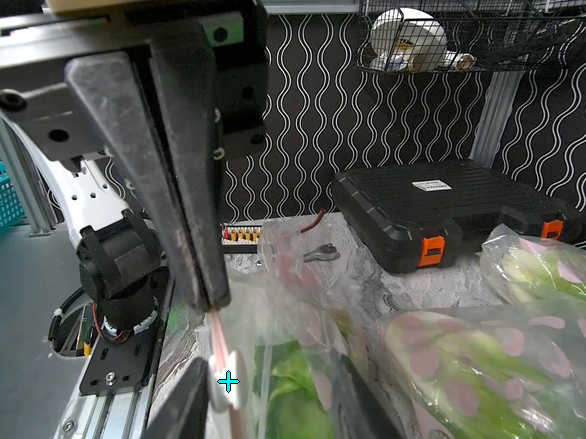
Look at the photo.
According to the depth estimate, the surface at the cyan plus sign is 3.4 inches from the camera.
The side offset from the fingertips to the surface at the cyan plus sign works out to 0.5 inches to the left.
